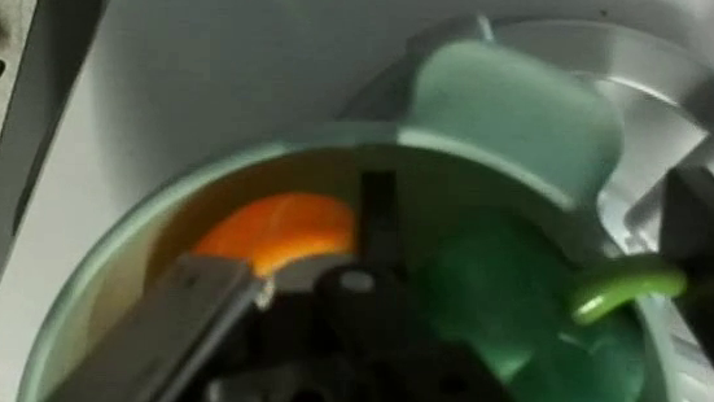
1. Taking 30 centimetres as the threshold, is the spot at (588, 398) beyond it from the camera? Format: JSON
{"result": false}
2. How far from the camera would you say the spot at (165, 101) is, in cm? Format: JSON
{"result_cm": 22.5}
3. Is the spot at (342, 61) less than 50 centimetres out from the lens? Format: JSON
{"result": true}
